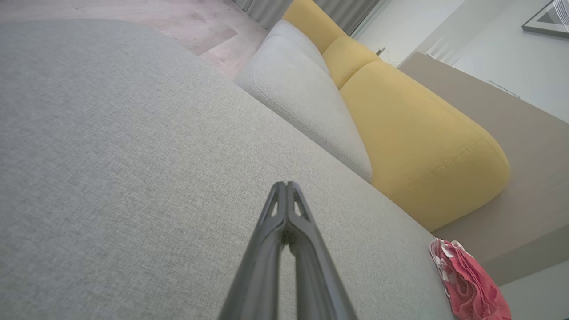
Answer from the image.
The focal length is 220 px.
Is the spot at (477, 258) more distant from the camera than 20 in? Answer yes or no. yes
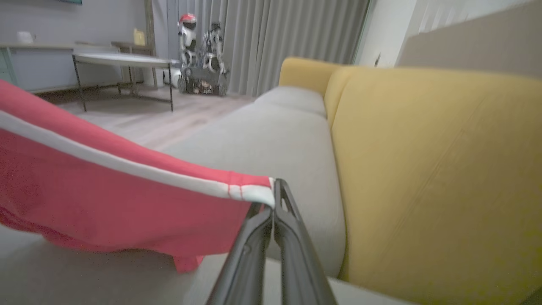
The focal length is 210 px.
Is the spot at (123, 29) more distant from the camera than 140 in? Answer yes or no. no
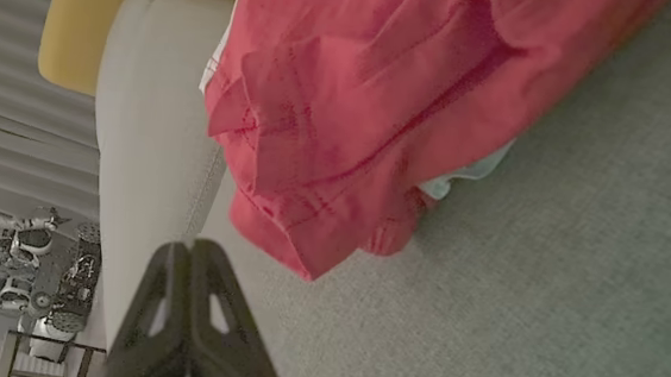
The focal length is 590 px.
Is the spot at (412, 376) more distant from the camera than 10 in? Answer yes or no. no
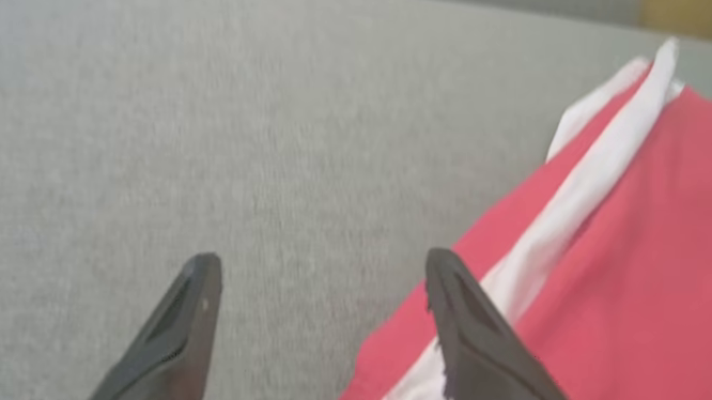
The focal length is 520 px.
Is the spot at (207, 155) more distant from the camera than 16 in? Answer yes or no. no
